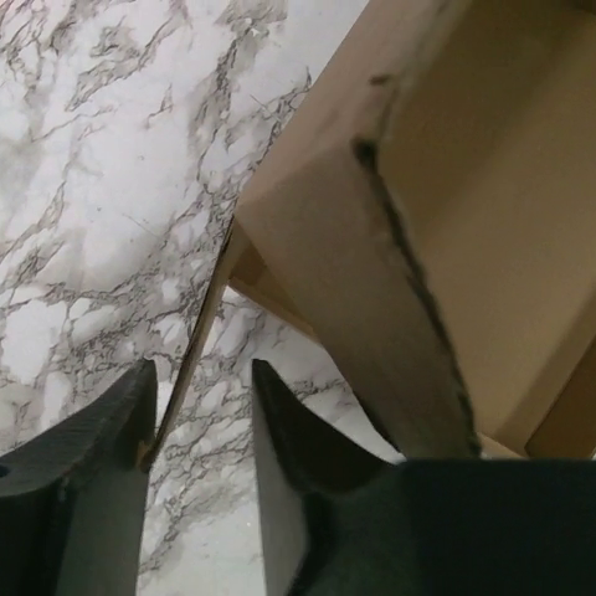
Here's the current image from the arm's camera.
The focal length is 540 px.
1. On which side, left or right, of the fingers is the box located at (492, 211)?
right
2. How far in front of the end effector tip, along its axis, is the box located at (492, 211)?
approx. 0.16 m
